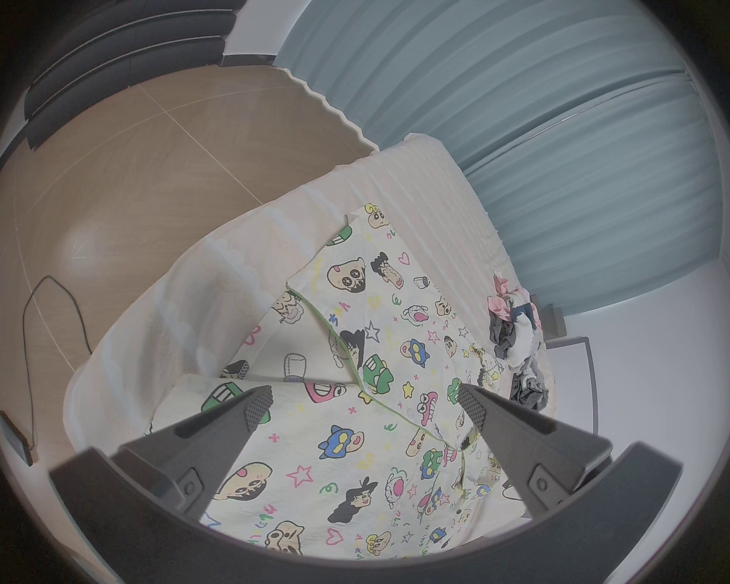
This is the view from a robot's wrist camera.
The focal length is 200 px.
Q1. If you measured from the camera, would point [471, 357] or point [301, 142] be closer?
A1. point [471, 357]

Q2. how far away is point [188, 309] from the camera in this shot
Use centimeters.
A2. 13.2 cm

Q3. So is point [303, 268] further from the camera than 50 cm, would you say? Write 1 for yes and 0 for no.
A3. 0

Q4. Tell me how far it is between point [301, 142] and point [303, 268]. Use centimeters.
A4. 101.9 cm

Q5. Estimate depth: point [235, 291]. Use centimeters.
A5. 16.2 cm

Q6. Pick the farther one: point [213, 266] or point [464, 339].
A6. point [464, 339]

